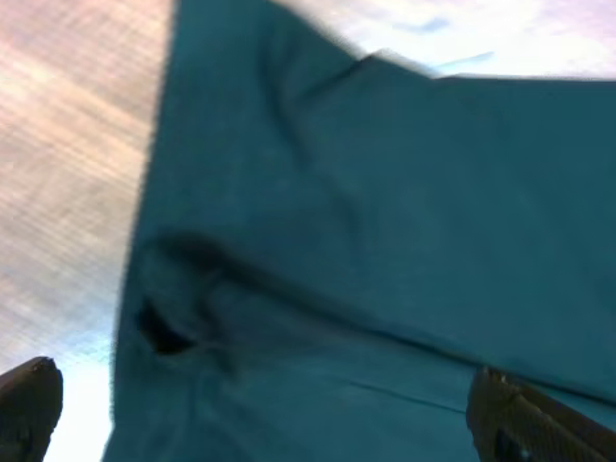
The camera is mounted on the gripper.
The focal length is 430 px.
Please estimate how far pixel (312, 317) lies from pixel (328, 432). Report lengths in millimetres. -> 70
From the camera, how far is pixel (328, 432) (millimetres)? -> 251
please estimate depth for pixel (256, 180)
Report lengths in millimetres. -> 228
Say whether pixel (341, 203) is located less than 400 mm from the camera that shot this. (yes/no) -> Yes
